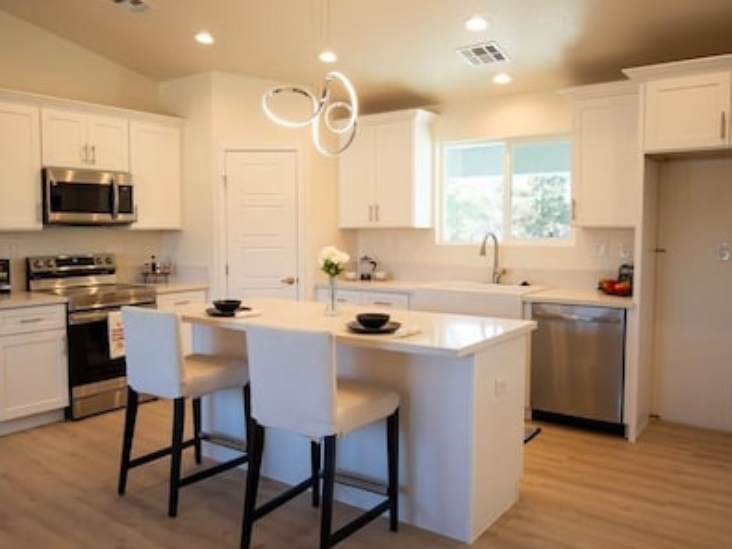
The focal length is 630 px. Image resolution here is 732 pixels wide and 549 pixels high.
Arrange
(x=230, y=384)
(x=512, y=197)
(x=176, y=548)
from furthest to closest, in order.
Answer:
1. (x=512, y=197)
2. (x=230, y=384)
3. (x=176, y=548)

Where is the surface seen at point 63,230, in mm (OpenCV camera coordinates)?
(-2513, -362, 4996)

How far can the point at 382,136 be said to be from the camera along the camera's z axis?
5560 millimetres

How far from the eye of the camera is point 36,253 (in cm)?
482

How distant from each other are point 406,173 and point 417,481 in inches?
121

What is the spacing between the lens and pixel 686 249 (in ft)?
15.1

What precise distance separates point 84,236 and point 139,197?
575 millimetres

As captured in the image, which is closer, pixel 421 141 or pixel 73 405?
pixel 73 405

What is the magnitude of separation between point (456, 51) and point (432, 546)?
3314 millimetres

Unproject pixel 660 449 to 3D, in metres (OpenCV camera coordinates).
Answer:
(1.83, 1.10, 4.13)

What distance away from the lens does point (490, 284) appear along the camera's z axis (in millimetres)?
5308

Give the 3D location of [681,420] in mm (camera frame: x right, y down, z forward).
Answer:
(2216, 1032, 4688)

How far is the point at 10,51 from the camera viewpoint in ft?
15.2

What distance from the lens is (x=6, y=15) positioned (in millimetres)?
4586

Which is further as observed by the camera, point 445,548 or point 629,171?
point 629,171

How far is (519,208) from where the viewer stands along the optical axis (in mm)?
5367

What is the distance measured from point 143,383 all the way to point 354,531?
4.24 feet

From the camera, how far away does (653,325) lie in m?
4.69

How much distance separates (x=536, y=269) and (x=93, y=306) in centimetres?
348

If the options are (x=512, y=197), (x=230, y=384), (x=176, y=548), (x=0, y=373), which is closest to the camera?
(x=176, y=548)

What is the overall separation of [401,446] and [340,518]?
46 cm

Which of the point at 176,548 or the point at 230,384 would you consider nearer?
the point at 176,548

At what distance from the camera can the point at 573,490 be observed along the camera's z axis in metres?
3.45
